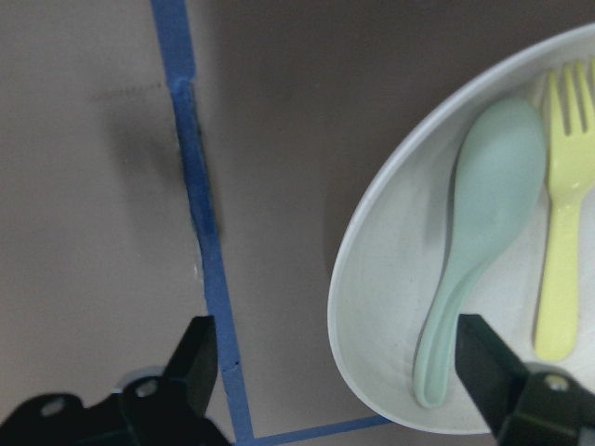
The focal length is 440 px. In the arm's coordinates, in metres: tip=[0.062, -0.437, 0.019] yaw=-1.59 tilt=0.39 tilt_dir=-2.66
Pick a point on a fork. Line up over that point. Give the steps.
Fork: pixel (571, 178)
Going straight down, the gripper lands at: (331, 312)
Offset right in the image ≈ 0.097 m
Offset up in the image ≈ 0.041 m
Image right, in the arm's axes = (cos(yaw), sin(yaw)) = (cos(-1.59), sin(-1.59)) = (-0.019, -1.000)
Image up, in the arm's axes = (-sin(yaw), cos(yaw)) = (1.000, -0.019)
Move = offset right × image right + offset up × image up = 0.097 × (-0.019, -1.000) + 0.041 × (1.000, -0.019) = (0.039, -0.098) m
Goal = tip + move = (0.062, -0.437) + (0.039, -0.098) = (0.101, -0.535) m
Distance to move = √(0.039² + (-0.098)²) = 0.105 m
Lined up already (within 0.02 m)? 0.105 ≥ 0.02, so no
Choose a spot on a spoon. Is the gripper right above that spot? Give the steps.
Spoon: pixel (500, 166)
Going straight down, the gripper lands at: (331, 312)
Offset right in the image ≈ 0.066 m
Offset up in the image ≈ 0.049 m
Image right, in the arm's axes = (cos(yaw), sin(yaw)) = (cos(-1.59), sin(-1.59)) = (-0.019, -1.000)
Image up, in the arm's axes = (-sin(yaw), cos(yaw)) = (1.000, -0.019)
Move = offset right × image right + offset up × image up = 0.066 × (-0.019, -1.000) + 0.049 × (1.000, -0.019) = (0.048, -0.067) m
Goal = tip + move = (0.062, -0.437) + (0.048, -0.067) = (0.110, -0.504) m
Distance to move = √(0.048² + (-0.067)²) = 0.082 m
Lined up (within 0.02 m)? 0.082 ≥ 0.02, so no
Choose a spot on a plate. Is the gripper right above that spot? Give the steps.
Plate: pixel (387, 271)
Going straight down, the gripper lands at: (331, 312)
Offset right in the image ≈ 0.032 m
Offset up in the image ≈ -0.005 m (as if seen from straight overhead; perspective puts the point's pixel above the landing spot)
Image right, in the arm's axes = (cos(yaw), sin(yaw)) = (cos(-1.59), sin(-1.59)) = (-0.019, -1.000)
Image up, in the arm's axes = (-sin(yaw), cos(yaw)) = (1.000, -0.019)
Move = offset right × image right + offset up × image up = 0.032 × (-0.019, -1.000) + (-0.005) × (1.000, -0.019) = (-0.006, -0.032) m
Goal = tip + move = (0.062, -0.437) + (-0.006, -0.032) = (0.056, -0.469) m
Distance to move = √((-0.006)² + (-0.032)²) = 0.033 m
Lined up (within 0.02 m)? 0.033 ≥ 0.02, so no
